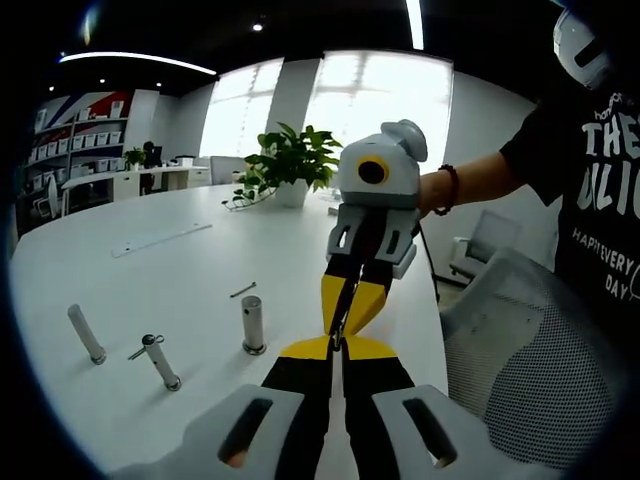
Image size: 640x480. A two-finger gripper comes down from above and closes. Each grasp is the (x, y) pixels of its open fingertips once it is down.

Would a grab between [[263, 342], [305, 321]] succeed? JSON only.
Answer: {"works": false, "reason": "slips"}

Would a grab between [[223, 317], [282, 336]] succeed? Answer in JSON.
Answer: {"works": true}

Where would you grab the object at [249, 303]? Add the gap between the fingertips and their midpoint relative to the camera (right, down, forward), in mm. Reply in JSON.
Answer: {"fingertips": [[231, 326], [274, 325]], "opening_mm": 44, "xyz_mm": [-78, 81, 186]}

